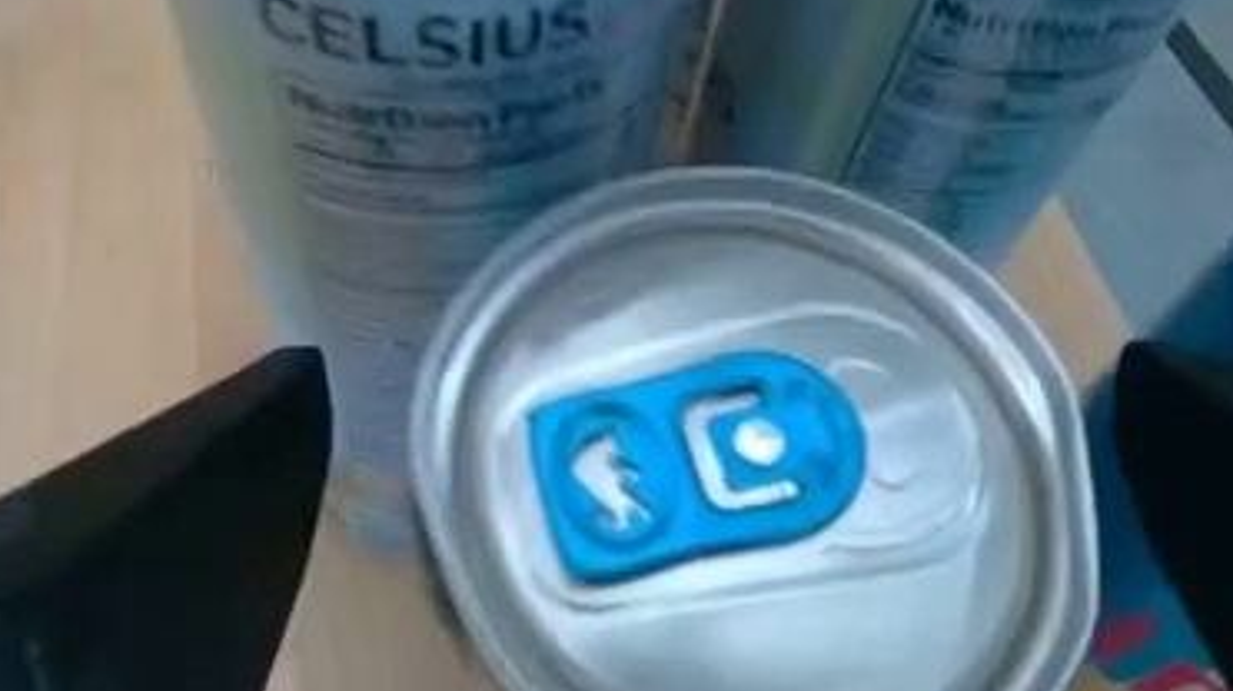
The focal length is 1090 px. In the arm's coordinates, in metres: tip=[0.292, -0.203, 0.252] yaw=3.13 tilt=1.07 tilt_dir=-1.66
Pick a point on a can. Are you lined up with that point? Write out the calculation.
Can: at (752, 473)
Spot straight below the gripper: (712, 407)
Offset right in the picture ≈ -0.003 m
Offset up in the picture ≈ -0.019 m
Picture right, in the arm's axes = (cos(yaw), sin(yaw)) = (cos(3.13), sin(3.13)) = (-1.000, 0.012)
Picture up, in the arm's axes = (-sin(yaw), cos(yaw)) = (-0.012, -1.000)
Move = offset right * picture right + offset up * picture up = -0.003 * (-1.000, 0.012) + (-0.019) * (-0.012, -1.000) = (0.003, 0.019) m
Goal = tip + move = (0.292, -0.203) + (0.003, 0.019) = (0.295, -0.184) m
Length of the move = sqrt(0.003^2 + 0.019^2) = 0.019 m
Lined up (within 0.02 m)? 0.019 < 0.02, so yes
